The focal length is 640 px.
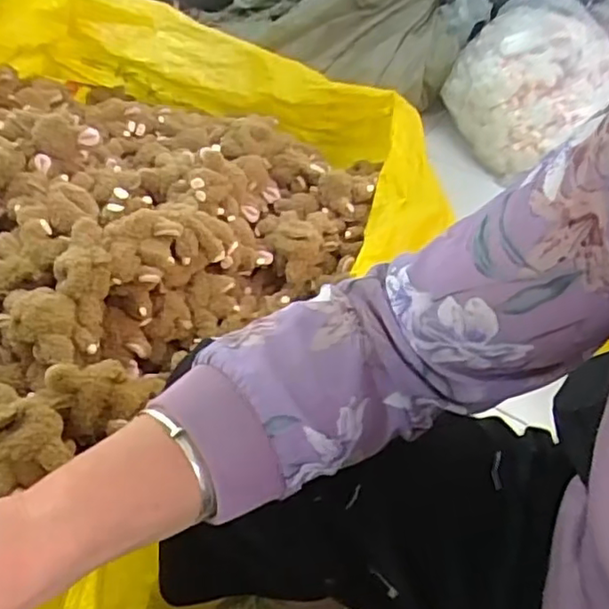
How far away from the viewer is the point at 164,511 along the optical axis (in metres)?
0.30

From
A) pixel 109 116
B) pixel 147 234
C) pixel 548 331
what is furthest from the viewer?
pixel 109 116

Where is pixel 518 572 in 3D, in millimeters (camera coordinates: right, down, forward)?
(149, 186, 448)

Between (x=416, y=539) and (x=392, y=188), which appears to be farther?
(x=392, y=188)

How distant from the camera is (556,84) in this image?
1.34 meters

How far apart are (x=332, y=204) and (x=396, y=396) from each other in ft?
2.60

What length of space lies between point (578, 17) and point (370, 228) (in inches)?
28.74

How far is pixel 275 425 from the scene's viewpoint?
331 millimetres

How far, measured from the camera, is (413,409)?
0.39 metres

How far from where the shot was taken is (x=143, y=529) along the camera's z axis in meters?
0.30

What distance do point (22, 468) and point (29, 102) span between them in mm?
764

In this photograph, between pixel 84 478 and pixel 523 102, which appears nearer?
pixel 84 478

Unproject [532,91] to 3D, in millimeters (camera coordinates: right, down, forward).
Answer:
(478, -447, 1347)

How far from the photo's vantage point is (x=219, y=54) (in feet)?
4.44

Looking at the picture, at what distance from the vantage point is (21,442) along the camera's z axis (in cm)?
68.3

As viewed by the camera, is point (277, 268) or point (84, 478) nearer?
point (84, 478)

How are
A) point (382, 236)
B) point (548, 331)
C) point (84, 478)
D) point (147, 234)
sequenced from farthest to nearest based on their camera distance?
point (382, 236) → point (147, 234) → point (548, 331) → point (84, 478)

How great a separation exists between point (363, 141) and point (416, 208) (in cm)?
34.9

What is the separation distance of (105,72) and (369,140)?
1.903 ft

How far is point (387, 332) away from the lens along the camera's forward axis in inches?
14.68

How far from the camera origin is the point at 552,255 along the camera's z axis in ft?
0.99

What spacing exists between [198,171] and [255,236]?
13.9 centimetres

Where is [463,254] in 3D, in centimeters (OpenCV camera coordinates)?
(8.5, -2.7, 34.3)
